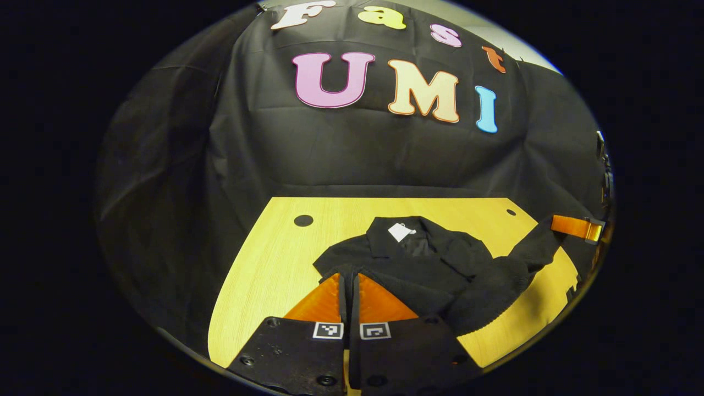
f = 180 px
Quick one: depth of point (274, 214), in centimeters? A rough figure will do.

Roughly 45cm.

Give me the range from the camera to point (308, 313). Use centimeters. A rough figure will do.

8cm from the camera.

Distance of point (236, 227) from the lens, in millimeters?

688mm, roughly.

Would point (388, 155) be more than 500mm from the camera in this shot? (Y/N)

Y

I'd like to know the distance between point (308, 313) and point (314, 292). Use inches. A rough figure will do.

Just about 1in.

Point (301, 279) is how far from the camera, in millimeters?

271mm.

